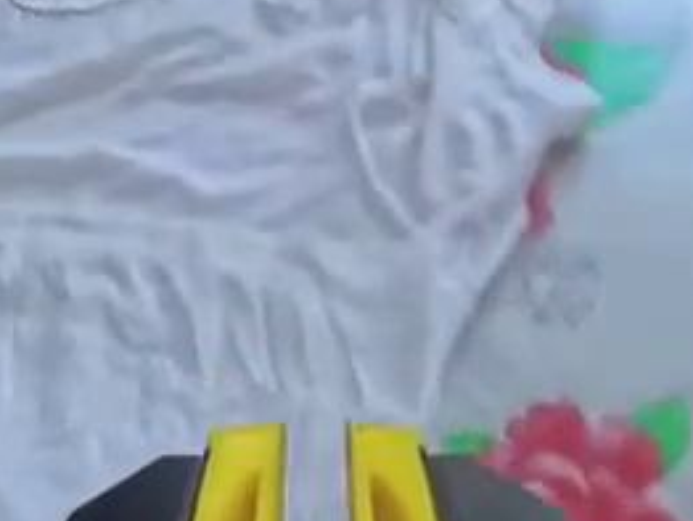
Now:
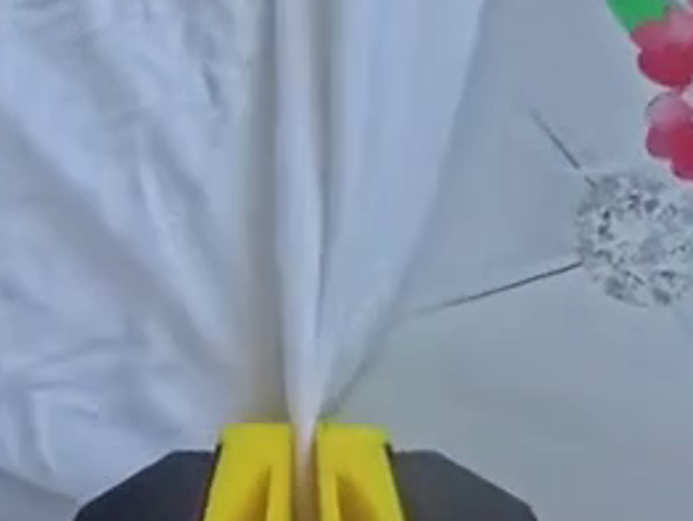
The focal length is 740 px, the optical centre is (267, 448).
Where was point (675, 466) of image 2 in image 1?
out of view
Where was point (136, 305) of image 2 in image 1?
out of view
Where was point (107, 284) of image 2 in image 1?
out of view
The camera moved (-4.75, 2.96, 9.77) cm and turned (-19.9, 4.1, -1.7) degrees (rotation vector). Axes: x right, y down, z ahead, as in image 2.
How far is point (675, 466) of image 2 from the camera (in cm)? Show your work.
Match in image 1: out of view, so can't triangulate
Estimated depth ≈ 18.1 cm
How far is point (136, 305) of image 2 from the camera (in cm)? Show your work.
Match in image 1: out of view, so can't triangulate
Estimated depth ≈ 21.3 cm
